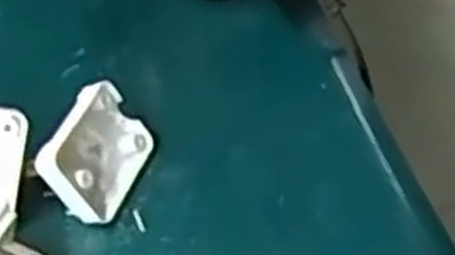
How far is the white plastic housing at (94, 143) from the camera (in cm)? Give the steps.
Edges: (120, 93), (52, 192)
Real span ≈ 4.9 cm
Apparent span = √((120 - 52)² + (192 - 93)²) = 120 px
Focal length ≈ 980 px
Depth = focal length · real span / apparent span = 980 · 4.9 / 120 = 40.0 cm
